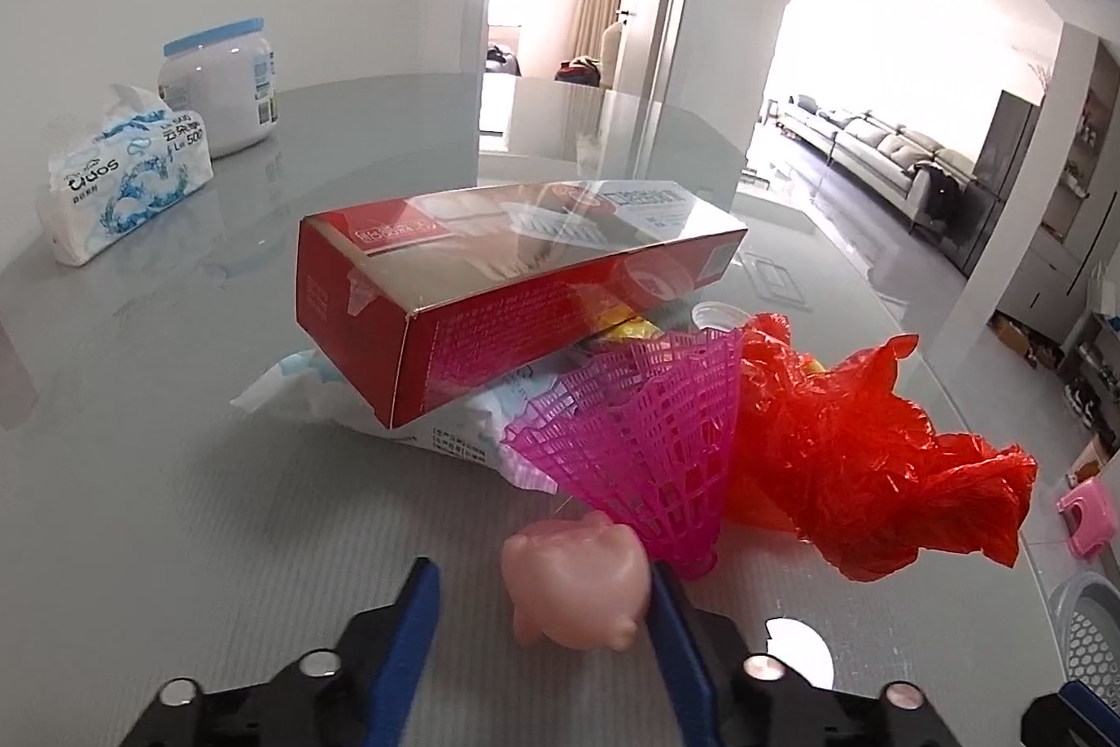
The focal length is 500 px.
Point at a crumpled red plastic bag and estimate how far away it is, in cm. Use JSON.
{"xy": [868, 453], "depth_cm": 10.1}
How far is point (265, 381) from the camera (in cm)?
15.1
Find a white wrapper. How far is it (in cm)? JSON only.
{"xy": [452, 425], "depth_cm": 14.1}
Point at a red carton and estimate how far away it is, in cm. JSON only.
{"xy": [494, 290], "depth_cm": 10.9}
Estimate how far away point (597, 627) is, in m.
0.103
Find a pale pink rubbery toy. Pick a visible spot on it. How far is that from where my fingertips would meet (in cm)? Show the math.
Where the fingertips would meet: pixel (541, 574), depth ≈ 13.1 cm
Pale pink rubbery toy: pixel (579, 580), depth ≈ 10.6 cm
Ahead = object depth - fingertip depth = 10.6 - 13.1 = -2.5 cm
Right of the fingertips ≈ 0.8 cm
Down from the fingertips ≈ -0.5 cm
Straight-line distance = sqrt(ahead^2 + right^2 + down^2) = sqrt((-2.5)^2 + 0.8^2 + (-0.5)^2) = 2.7 cm
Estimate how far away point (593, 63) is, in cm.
302.0
